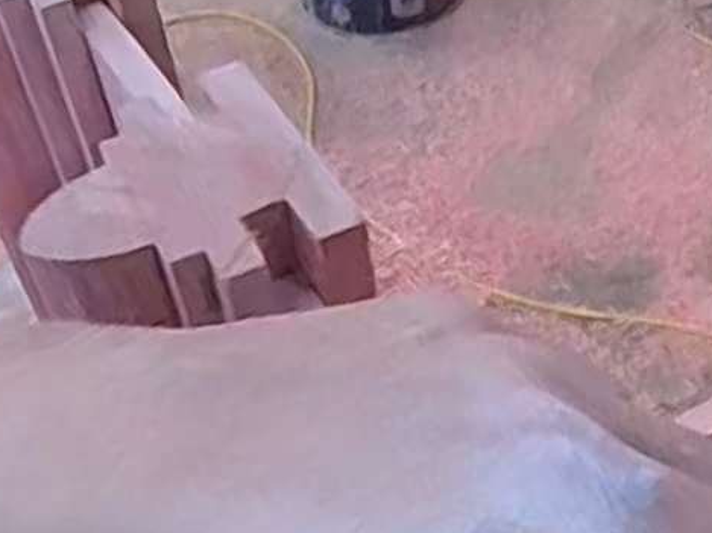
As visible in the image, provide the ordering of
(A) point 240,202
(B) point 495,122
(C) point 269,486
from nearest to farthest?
(C) point 269,486 → (A) point 240,202 → (B) point 495,122

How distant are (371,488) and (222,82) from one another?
174 mm

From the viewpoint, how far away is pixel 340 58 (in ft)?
3.638

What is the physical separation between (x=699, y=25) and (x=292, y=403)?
99.4 centimetres

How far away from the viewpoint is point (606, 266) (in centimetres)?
88.8

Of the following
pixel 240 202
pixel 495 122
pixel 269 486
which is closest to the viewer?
pixel 269 486

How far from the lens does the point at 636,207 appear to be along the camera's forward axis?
92.8 centimetres

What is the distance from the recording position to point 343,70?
3.584ft

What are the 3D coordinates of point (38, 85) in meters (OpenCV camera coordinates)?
(-0.105, -0.061, 0.402)

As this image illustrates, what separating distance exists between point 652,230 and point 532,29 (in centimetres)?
29.7

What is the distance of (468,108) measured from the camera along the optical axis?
1.045 meters

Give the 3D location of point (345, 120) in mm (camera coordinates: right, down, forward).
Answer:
(-8, -132, 1048)

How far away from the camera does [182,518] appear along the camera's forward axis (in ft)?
0.506

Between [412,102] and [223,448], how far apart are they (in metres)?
0.909

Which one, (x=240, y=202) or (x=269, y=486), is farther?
(x=240, y=202)

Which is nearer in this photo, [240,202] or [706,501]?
[706,501]

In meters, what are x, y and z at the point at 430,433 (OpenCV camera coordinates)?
(0.011, 0.023, 0.166)

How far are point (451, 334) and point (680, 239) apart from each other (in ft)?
2.489

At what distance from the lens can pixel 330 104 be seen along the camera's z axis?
1.066m

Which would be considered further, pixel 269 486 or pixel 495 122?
pixel 495 122

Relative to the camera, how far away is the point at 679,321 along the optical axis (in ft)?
2.779

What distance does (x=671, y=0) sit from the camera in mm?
1100

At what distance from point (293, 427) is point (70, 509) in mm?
30
